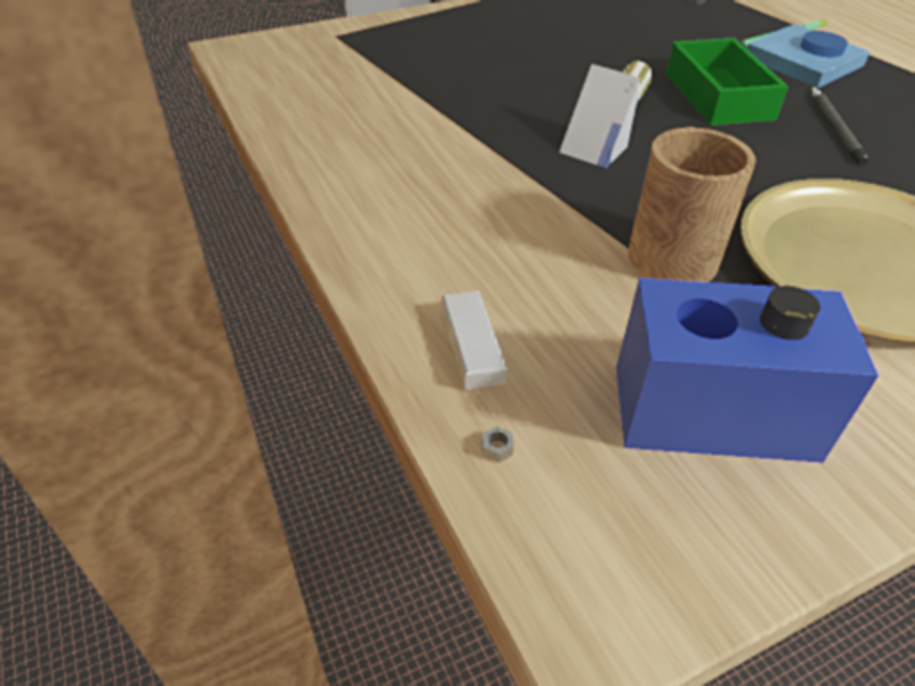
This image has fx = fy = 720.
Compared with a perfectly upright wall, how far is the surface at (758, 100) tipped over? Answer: 0 degrees
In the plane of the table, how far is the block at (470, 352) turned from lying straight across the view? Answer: 78 degrees
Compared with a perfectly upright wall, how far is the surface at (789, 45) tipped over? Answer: 90 degrees
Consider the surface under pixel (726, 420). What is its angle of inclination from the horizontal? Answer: 90 degrees
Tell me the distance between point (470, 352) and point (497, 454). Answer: 6.8 cm
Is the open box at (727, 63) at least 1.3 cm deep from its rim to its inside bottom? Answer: yep
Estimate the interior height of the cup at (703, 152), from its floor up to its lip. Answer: 7.4 cm
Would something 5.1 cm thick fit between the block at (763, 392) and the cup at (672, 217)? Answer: yep
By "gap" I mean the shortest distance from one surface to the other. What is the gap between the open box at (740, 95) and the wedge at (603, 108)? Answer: 9.0 cm
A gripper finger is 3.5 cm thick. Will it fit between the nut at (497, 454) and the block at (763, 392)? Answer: yep
